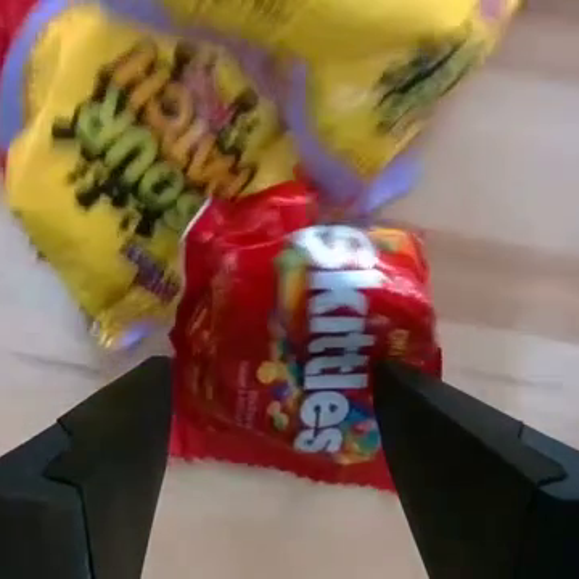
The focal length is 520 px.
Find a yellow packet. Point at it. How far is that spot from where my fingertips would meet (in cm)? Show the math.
Where the fingertips would meet: at (280, 385), depth ≈ 11.0 cm
Yellow packet: at (148, 137), depth ≈ 9.8 cm
Ahead = object depth − fingertip depth = 9.8 − 11.0 = -1.2 cm
Right of the fingertips ≈ -2.6 cm
Down from the fingertips ≈ -4.8 cm
Distance = √(ahead² + right² + down²) = √((-1.2)² + (-2.6)² + (-4.8)²) = 5.6 cm
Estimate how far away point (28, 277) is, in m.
0.13
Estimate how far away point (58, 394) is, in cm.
13.0
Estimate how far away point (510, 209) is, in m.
0.12
